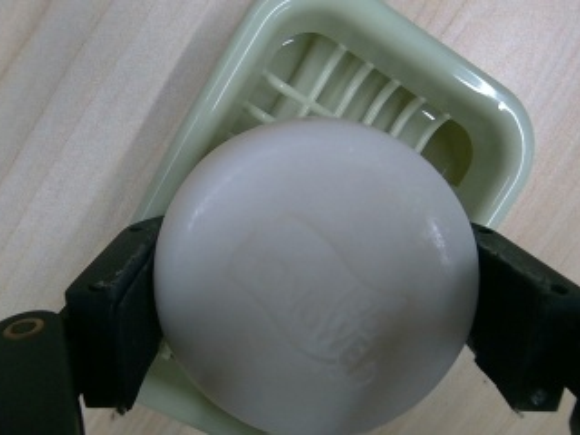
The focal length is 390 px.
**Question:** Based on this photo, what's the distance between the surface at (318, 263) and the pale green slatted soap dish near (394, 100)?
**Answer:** ~6.8 centimetres

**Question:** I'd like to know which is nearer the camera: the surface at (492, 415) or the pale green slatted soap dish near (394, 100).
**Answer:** the pale green slatted soap dish near (394, 100)

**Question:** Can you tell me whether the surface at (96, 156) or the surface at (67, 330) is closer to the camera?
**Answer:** the surface at (67, 330)

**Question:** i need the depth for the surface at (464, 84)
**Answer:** ~10.4 centimetres

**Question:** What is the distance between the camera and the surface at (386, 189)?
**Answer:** ~7.2 centimetres

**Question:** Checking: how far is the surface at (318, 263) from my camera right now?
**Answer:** ~7.2 centimetres

